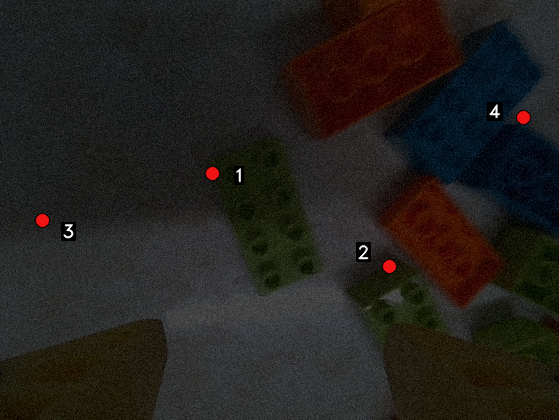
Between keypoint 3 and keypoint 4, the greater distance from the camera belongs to keypoint 4.
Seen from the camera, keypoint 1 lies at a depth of 15 cm.
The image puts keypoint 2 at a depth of 17 cm.
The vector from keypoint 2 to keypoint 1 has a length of 10 cm.
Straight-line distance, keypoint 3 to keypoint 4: 23 cm.
